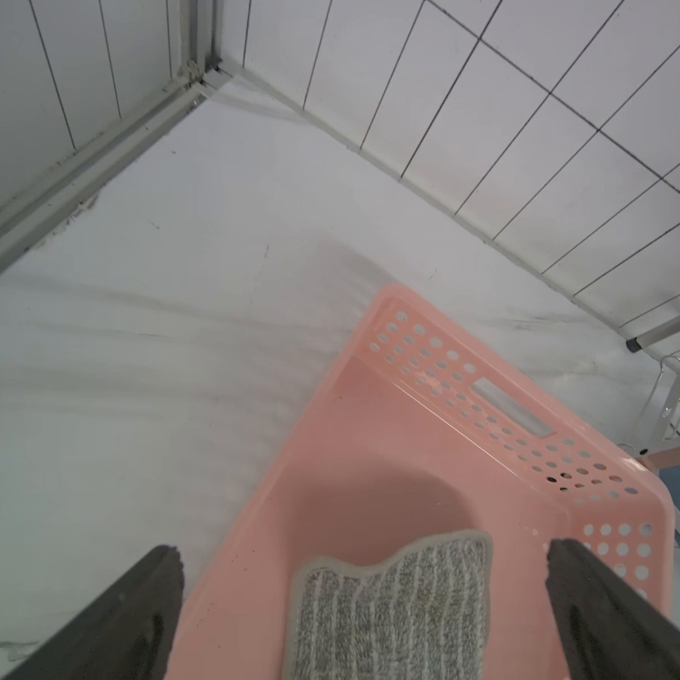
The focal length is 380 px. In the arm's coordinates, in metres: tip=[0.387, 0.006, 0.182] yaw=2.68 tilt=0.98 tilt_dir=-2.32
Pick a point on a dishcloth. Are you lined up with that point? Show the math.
Dishcloth: at (391, 619)
Going straight down, the gripper lands at: (240, 544)
Gap right in the image ≈ 0.092 m
Gap up in the image ≈ -0.038 m
Image right, in the arm's axes = (cos(yaw), sin(yaw)) = (cos(2.68), sin(2.68)) = (-0.895, 0.445)
Image up, in the arm's axes = (-sin(yaw), cos(yaw)) = (-0.445, -0.895)
Move = gap right × image right + gap up × image up = 0.092 × (-0.895, 0.445) + (-0.038) × (-0.445, -0.895) = (-0.065, 0.075) m
Target = tip + move = (0.387, 0.006) + (-0.065, 0.075) = (0.322, 0.081) m
Distance to move = √((-0.065)² + 0.075²) = 0.099 m
Lined up (within 0.02 m)? 0.099 ≥ 0.02, so no
